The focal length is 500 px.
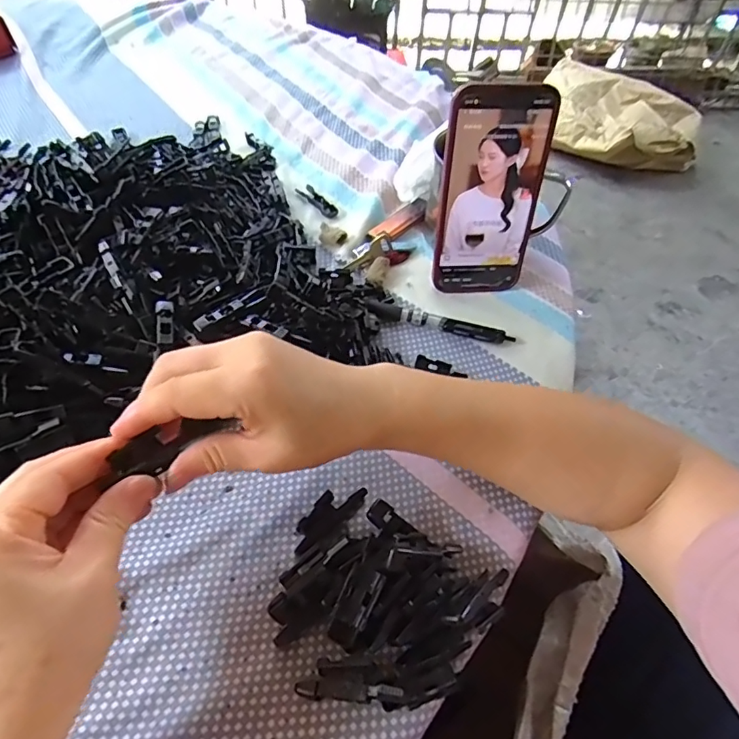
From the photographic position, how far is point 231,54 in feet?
2.344

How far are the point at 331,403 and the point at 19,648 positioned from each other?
0.150 meters

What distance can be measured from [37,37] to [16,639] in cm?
85.5

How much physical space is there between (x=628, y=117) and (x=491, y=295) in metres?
2.117

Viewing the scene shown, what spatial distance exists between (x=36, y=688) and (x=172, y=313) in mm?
237

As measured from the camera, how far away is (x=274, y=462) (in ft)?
0.804

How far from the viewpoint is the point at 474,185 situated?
15.09 inches

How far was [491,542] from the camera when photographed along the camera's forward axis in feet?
1.024

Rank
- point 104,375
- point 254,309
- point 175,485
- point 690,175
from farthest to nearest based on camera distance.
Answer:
point 690,175
point 254,309
point 104,375
point 175,485

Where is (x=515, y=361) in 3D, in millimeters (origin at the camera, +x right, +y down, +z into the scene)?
(114, -6, 395)

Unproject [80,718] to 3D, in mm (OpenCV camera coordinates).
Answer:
(-143, 173, 250)

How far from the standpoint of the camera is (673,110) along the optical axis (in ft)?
6.570

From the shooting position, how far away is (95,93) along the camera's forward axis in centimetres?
63.4

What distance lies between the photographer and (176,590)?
0.942ft

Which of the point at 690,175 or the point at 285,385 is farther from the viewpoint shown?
the point at 690,175

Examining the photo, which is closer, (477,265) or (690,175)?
(477,265)

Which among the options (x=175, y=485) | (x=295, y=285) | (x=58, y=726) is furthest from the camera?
(x=295, y=285)

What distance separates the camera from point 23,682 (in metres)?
0.176

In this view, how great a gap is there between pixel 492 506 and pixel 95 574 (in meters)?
0.226

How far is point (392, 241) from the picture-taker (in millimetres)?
473

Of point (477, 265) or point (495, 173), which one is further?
point (477, 265)

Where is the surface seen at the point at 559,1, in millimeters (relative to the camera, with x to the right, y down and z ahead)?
(854, -1651, 2266)

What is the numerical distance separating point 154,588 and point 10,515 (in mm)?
115
